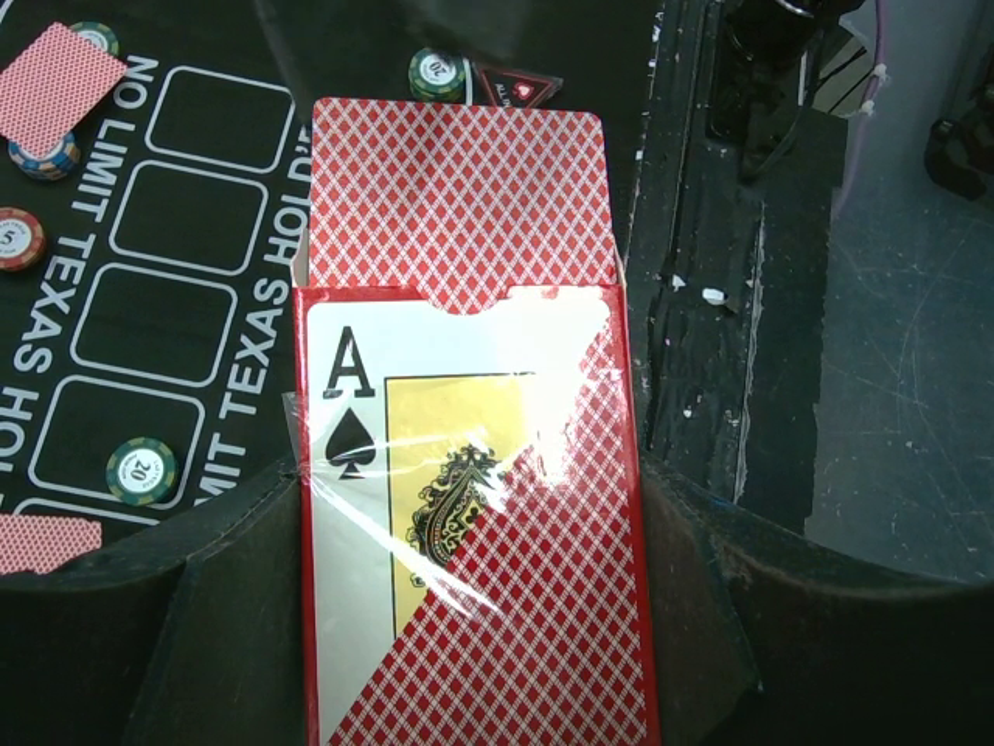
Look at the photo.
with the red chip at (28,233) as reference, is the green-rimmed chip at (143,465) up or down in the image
down
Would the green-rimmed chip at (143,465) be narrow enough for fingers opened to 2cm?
No
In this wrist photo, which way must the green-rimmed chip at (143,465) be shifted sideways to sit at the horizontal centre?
right
